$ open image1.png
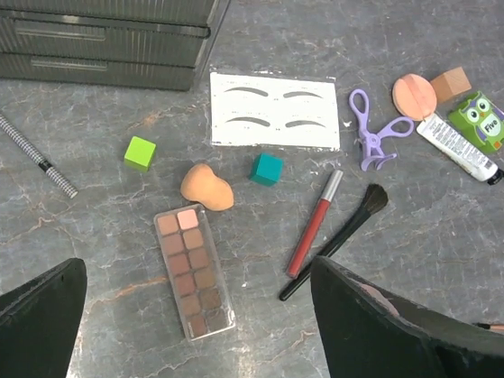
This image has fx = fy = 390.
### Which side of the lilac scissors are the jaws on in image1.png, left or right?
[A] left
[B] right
A

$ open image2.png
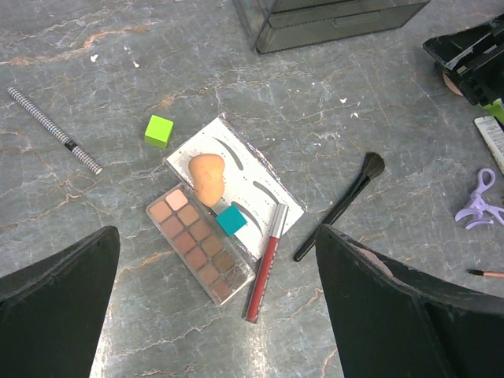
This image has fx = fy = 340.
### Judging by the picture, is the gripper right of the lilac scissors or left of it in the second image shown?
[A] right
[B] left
B

